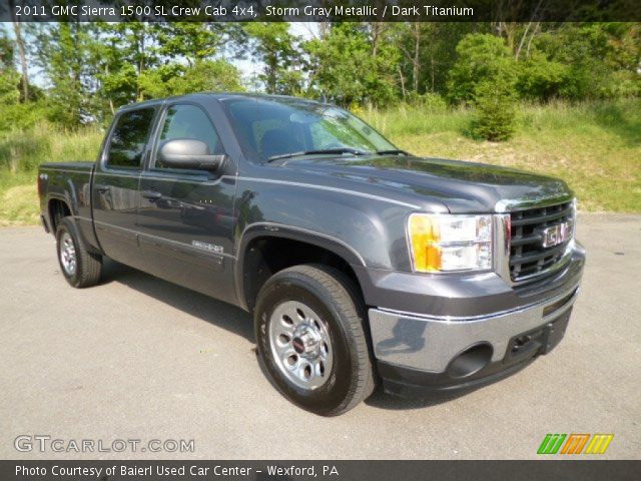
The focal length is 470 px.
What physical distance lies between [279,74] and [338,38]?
4396 mm

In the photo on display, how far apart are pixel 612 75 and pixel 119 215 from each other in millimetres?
29272

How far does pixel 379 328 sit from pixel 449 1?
122 feet

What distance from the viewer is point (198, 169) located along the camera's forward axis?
328 cm

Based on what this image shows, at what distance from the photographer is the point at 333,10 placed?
33312 millimetres

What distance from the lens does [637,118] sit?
15141 millimetres

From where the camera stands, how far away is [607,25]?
87.4 feet

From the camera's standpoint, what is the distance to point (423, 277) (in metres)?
2.24

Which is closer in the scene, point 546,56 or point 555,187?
point 555,187

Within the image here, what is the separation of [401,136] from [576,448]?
14.0 m

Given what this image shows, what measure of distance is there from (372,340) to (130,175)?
8.82 feet

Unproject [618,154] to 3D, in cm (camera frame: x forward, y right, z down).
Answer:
(1326, 839, -241)

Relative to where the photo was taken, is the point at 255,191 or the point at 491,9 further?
the point at 491,9

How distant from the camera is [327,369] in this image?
2639 millimetres

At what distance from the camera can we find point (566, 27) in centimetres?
3025

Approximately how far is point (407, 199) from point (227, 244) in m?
1.33

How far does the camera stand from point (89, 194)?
4633mm

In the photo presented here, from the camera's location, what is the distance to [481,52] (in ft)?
82.7

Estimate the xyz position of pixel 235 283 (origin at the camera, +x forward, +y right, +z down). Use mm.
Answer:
(3141, -565, 284)

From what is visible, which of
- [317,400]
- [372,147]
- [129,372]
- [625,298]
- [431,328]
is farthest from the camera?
[625,298]

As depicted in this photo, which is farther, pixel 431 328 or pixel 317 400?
pixel 317 400

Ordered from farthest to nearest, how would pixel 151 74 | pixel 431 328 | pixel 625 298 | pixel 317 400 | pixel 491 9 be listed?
pixel 491 9 > pixel 151 74 > pixel 625 298 > pixel 317 400 > pixel 431 328

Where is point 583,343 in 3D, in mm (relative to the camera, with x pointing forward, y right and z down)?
(3682, 2057, 803)
